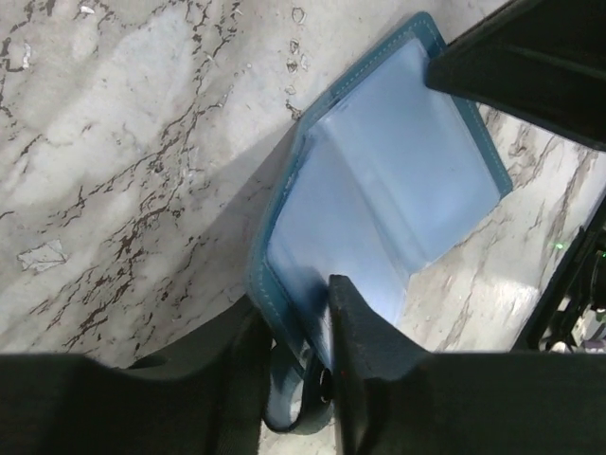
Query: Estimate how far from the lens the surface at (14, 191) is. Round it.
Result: 5 inches
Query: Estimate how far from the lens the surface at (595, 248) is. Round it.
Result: 13 inches
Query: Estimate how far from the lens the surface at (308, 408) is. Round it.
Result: 5 inches
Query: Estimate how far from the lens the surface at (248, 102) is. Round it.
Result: 6 inches
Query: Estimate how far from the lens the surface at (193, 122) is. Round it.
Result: 6 inches
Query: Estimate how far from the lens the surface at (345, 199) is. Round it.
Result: 7 inches
